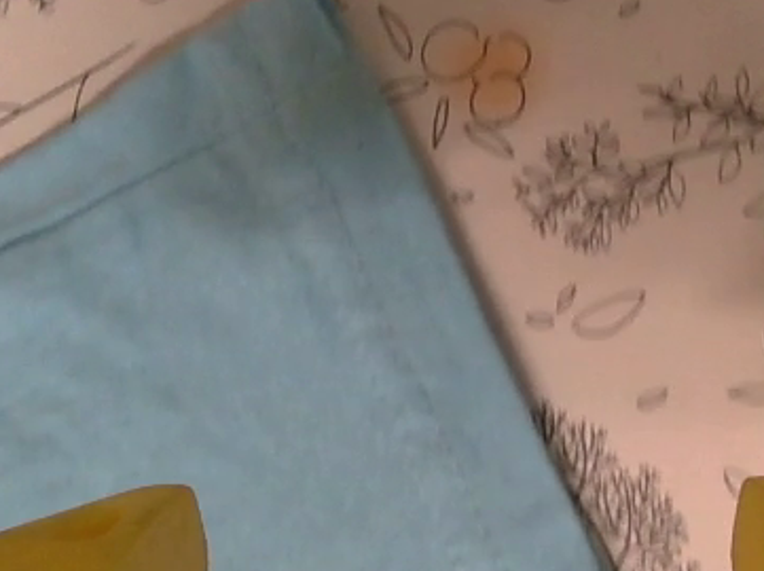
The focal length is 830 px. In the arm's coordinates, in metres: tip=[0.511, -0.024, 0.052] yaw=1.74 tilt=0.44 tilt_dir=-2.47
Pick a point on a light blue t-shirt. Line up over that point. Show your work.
Light blue t-shirt: pixel (210, 295)
Going straight down, the gripper lands at: (514, 424)
Gap right in the image ≈ -0.050 m
Gap up in the image ≈ 0.019 m
Image right, in the arm's axes = (cos(yaw), sin(yaw)) = (cos(1.74), sin(1.74)) = (-0.168, 0.986)
Image up, in the arm's axes = (-sin(yaw), cos(yaw)) = (-0.986, -0.168)
Move = gap right × image right + gap up × image up = -0.050 × (-0.168, 0.986) + 0.019 × (-0.986, -0.168) = (-0.010, -0.052) m
Goal = tip + move = (0.511, -0.024) + (-0.010, -0.052) = (0.501, -0.076) m
Distance to move = √((-0.010)² + (-0.052)²) = 0.053 m
Lined up to begin with (within 0.02 m)? 0.053 ≥ 0.02, so no
